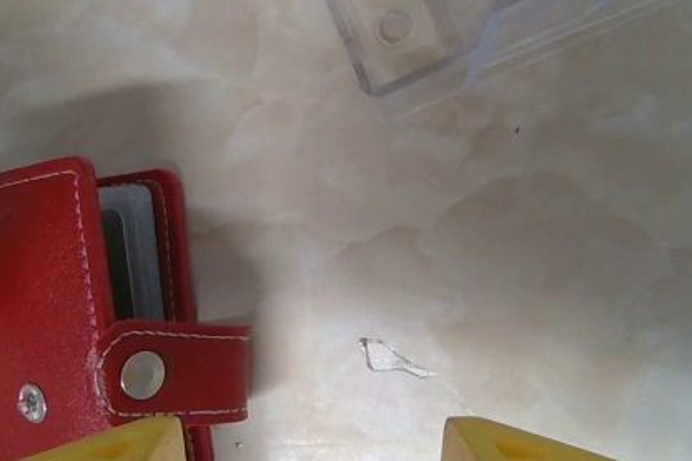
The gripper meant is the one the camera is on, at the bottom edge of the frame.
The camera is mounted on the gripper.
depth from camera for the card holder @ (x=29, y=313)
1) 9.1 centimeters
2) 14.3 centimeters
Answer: 2) 14.3 centimeters
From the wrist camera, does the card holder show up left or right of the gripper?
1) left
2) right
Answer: 1) left
